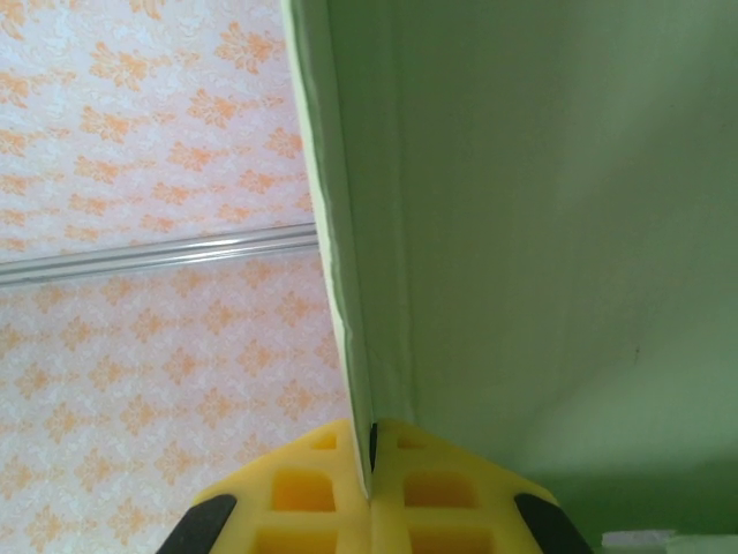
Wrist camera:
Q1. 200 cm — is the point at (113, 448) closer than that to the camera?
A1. Yes

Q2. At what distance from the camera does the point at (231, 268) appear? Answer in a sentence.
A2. The camera sees the point at (231, 268) at a depth of 75.7 cm.

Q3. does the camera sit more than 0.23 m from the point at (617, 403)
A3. No

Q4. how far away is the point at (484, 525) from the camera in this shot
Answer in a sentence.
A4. The point at (484, 525) appears at a camera distance of 5.8 cm.

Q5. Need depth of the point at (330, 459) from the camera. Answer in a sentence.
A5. The point at (330, 459) sits 7.3 cm from the camera.

